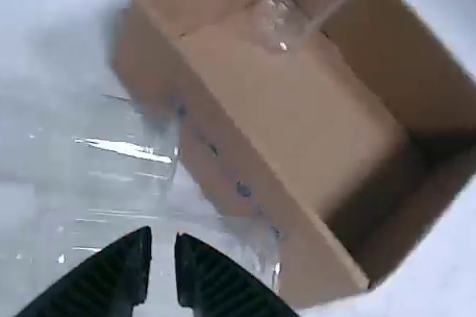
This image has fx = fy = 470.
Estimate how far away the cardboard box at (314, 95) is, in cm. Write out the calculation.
Real size ≈ 16.2 cm
Edges: (199, 183), (419, 17)
Size in the image = √((419 - 199)² + (183 - 17)²) = 276 px
Distance = focal length · real size / size in the image = 470 · 16.2 / 276 = 27.6 cm
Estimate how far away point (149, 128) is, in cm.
25.8
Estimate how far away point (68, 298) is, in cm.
10.4
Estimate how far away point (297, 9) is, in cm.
32.9
